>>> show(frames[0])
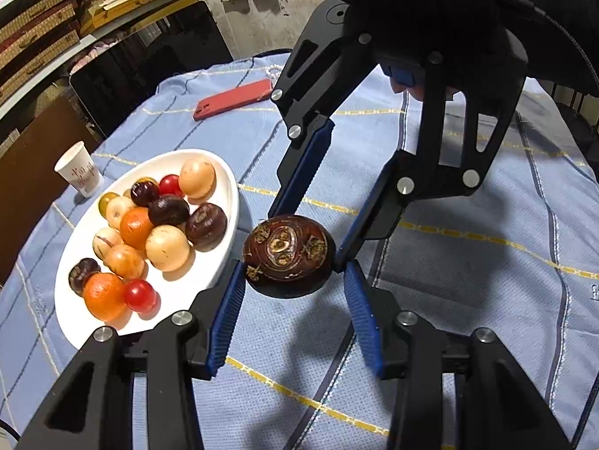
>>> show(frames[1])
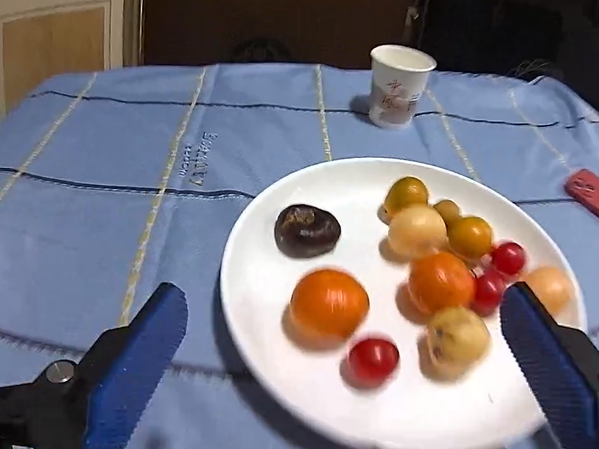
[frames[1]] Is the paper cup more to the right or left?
Right
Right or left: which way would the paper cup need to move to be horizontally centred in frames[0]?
Right
